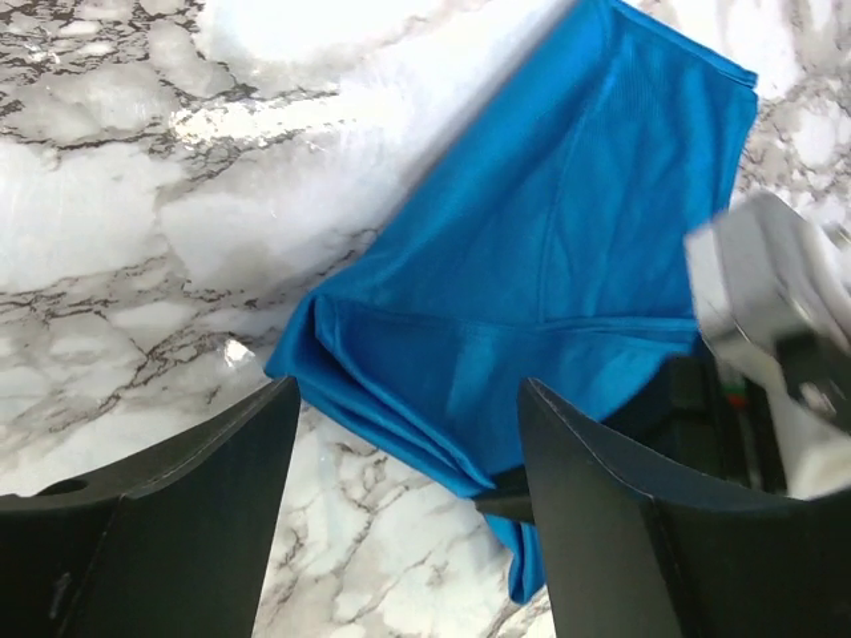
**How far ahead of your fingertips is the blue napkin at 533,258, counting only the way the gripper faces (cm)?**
roughly 10.8 cm

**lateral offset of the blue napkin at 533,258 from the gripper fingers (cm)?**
right 5.8 cm

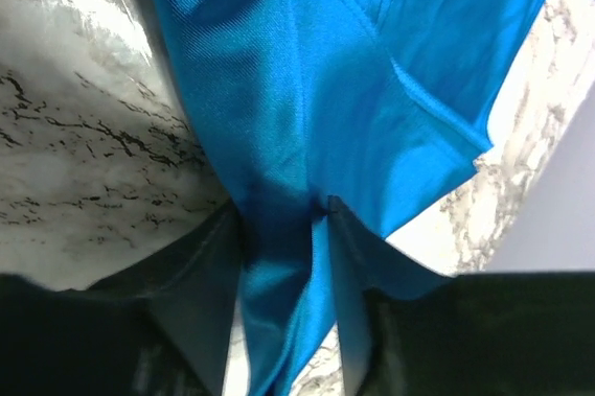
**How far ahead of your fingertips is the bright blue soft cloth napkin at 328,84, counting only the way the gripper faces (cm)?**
roughly 4.0 cm

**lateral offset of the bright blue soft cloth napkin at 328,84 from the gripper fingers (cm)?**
right 1.7 cm

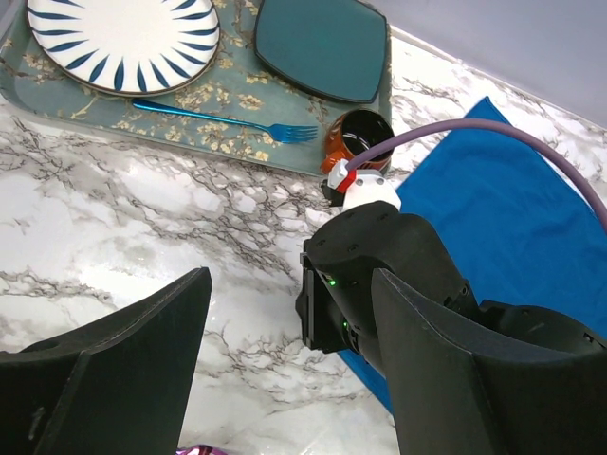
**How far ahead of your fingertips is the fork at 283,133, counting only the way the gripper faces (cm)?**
roughly 31.0 cm

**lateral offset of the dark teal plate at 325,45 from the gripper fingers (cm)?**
right 3.3 cm

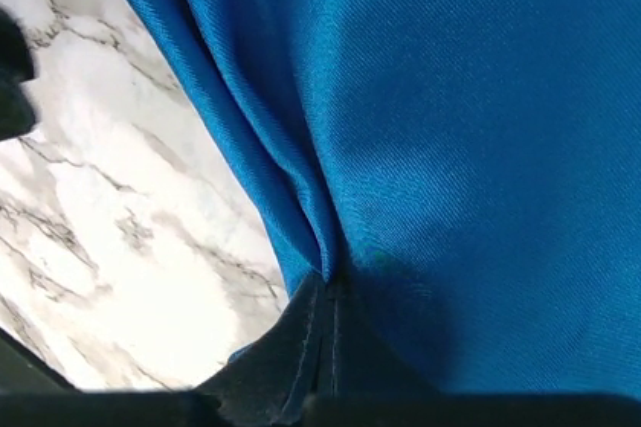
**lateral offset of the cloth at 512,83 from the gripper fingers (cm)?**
right 3.4 cm

